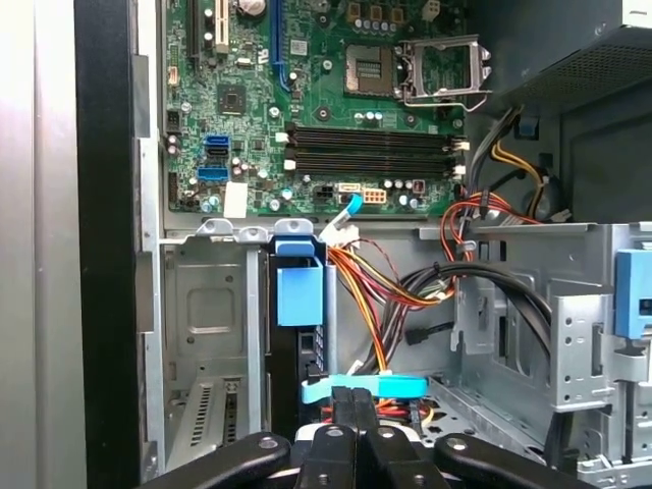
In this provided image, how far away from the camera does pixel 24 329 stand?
0.303m

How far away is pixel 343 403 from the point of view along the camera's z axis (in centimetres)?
14.0

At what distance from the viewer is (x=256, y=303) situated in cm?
18.3

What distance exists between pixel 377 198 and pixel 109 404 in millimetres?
241

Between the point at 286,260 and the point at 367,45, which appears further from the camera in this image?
the point at 367,45

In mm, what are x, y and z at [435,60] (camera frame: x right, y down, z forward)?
(94, -163, 344)

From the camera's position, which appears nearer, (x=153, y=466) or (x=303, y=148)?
(x=153, y=466)

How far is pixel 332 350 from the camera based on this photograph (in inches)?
7.82

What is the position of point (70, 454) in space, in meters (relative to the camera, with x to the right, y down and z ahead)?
(-0.200, 0.160, 0.312)

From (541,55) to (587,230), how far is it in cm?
13.2

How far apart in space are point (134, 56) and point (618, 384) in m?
0.284

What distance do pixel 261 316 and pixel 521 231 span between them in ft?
0.632

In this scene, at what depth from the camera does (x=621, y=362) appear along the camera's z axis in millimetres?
215

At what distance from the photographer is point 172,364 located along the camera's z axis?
321 millimetres

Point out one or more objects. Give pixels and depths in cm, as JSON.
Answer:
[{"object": "empty processor socket", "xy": [369, 70], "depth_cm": 33.3}, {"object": "disk", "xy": [302, 326], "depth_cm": 18.8}]

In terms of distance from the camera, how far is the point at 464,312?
0.312 m

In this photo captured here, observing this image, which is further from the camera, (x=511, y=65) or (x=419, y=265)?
(x=419, y=265)

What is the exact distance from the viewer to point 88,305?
0.493 ft
